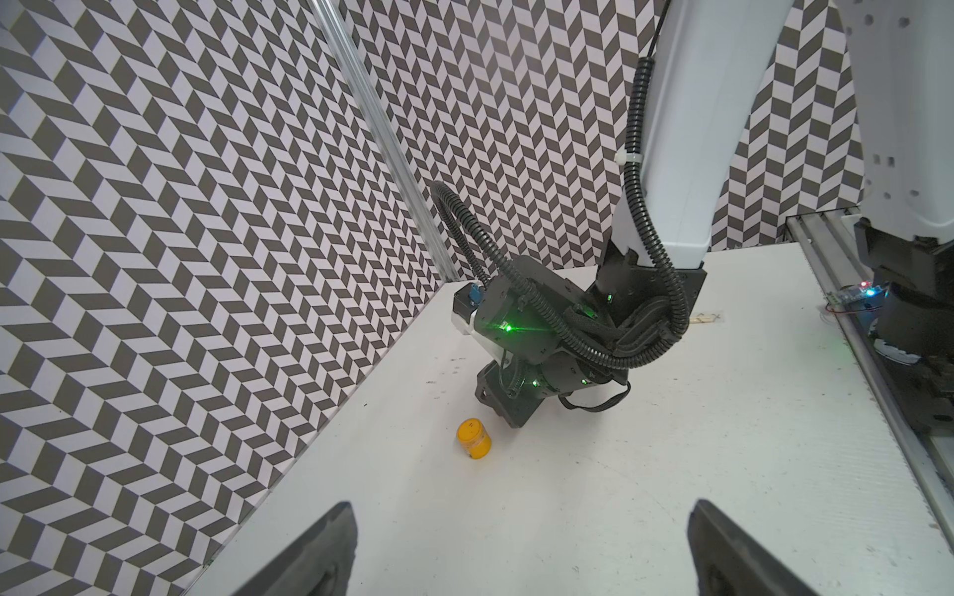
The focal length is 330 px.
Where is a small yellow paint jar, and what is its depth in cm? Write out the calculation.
Pixel: (472, 433)
Edges: (463, 422), (486, 453)
Size in pixels = √((486 − 463)² + (453 − 422)²) = 39 px
Physical size ≈ 4.4 cm
Distance from the camera = focal length × physical size ÷ size in pixels = 330 × 4.4 ÷ 39 = 37.2 cm
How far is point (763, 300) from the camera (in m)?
0.441
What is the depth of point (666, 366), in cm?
41.4
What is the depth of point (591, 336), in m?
0.258
